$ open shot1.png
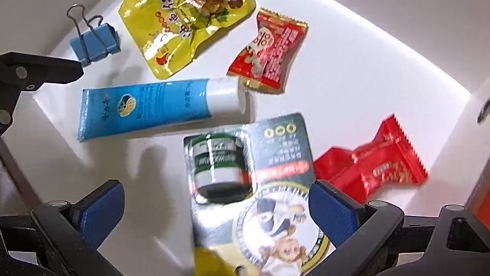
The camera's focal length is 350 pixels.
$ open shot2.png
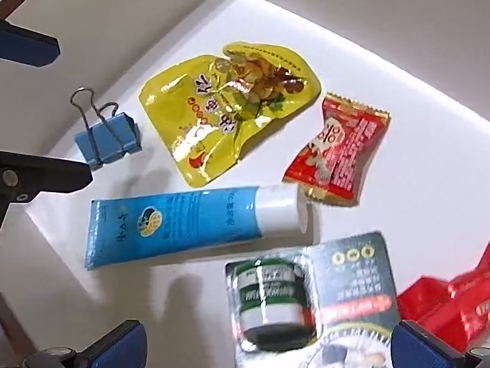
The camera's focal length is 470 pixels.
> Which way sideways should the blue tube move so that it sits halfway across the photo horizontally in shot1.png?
right
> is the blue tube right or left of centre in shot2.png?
left
